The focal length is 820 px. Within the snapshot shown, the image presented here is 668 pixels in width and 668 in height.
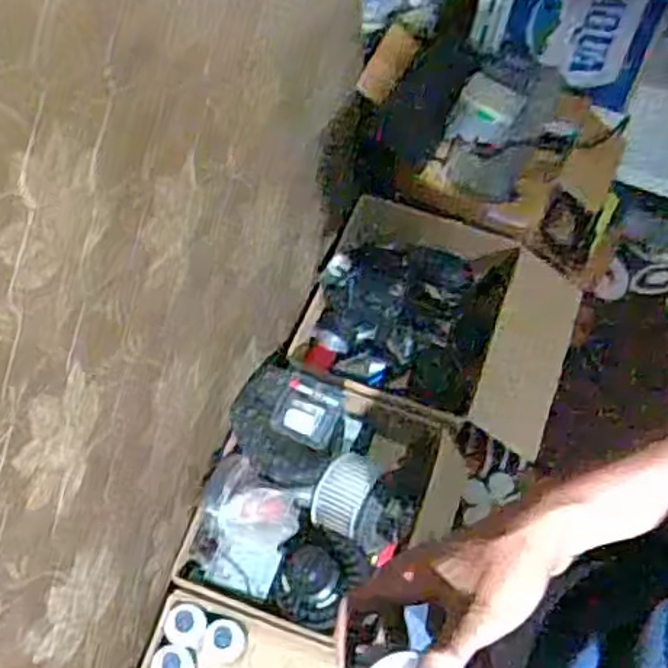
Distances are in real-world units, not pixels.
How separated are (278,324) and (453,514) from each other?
1.566ft

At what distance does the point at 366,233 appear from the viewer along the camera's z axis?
1573 millimetres

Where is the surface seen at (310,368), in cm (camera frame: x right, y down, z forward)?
(-4.6, 6.8, 150.6)

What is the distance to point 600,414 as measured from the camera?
1.590m

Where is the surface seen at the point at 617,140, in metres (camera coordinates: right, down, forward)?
(0.528, -0.355, 1.586)

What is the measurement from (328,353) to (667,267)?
0.725 meters

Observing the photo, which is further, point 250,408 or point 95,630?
point 250,408

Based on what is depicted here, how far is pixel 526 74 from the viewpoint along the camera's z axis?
165.9 cm

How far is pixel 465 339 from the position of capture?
1.630 meters

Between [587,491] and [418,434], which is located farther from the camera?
[418,434]

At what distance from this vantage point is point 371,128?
59.24 inches

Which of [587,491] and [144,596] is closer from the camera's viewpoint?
[587,491]

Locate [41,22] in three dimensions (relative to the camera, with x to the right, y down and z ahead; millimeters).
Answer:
(-246, -258, 698)

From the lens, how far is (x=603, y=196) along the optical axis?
1.630 meters

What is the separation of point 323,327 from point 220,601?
53.5cm

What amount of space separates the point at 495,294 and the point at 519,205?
188 mm

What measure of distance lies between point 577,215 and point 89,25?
3.571 ft

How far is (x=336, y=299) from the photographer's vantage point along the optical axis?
1.539 m

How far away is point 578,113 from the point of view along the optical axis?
1524mm

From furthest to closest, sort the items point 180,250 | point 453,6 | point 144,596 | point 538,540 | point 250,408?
point 453,6 > point 250,408 > point 144,596 > point 180,250 > point 538,540

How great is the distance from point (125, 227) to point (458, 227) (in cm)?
84.8

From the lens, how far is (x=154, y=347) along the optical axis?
3.450 feet

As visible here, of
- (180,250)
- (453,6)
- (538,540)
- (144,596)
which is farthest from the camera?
(453,6)
